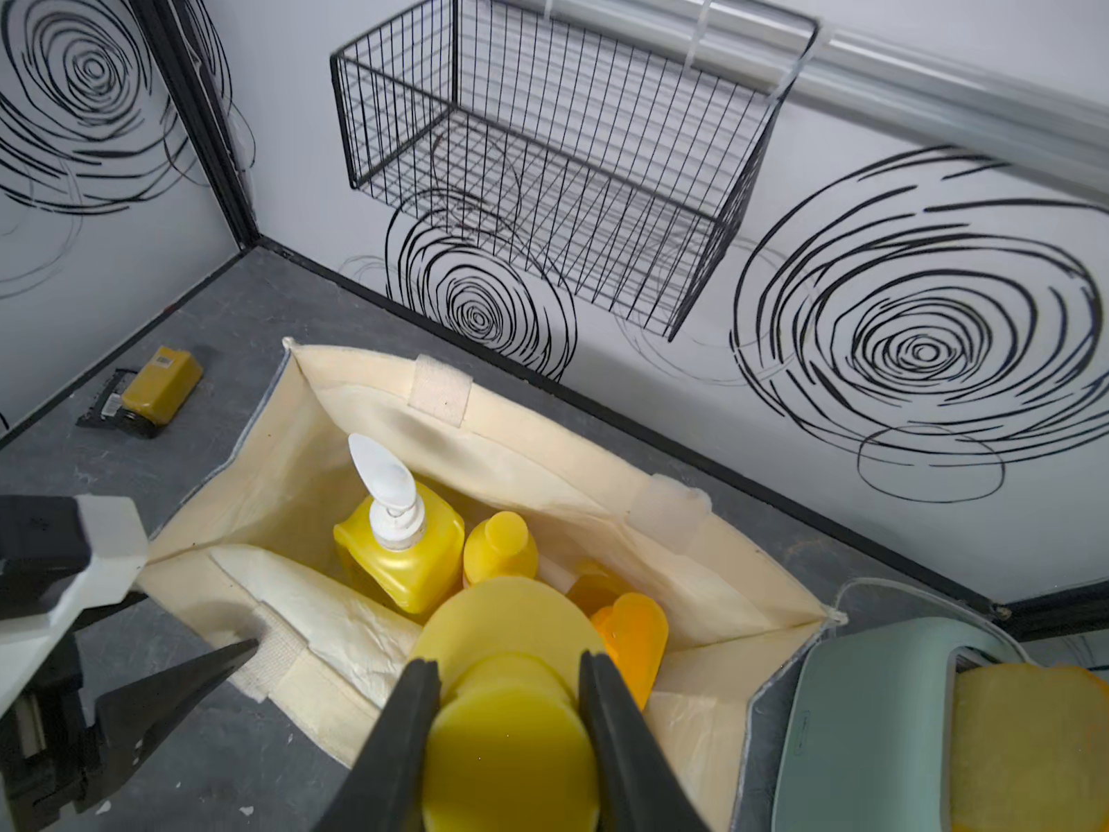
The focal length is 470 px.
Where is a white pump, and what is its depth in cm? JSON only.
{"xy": [388, 475], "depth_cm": 26.0}
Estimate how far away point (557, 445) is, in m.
0.299
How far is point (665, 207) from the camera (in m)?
0.448
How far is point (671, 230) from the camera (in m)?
0.466
